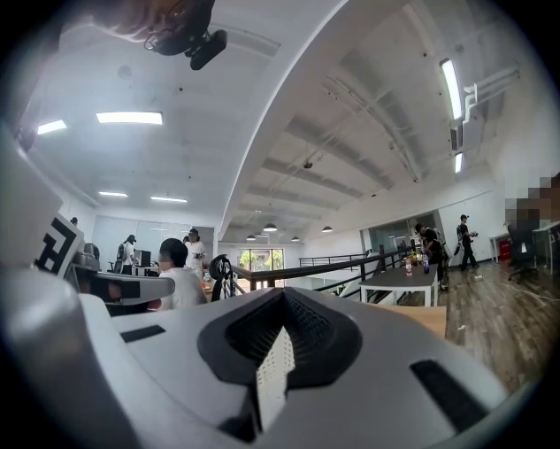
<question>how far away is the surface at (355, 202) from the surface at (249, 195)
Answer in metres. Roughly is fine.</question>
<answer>4.7</answer>
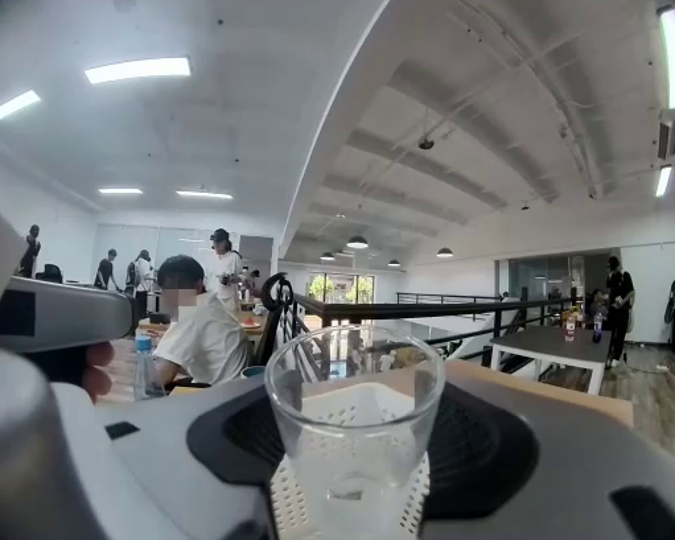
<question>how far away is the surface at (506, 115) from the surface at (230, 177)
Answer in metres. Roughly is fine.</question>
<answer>5.6</answer>
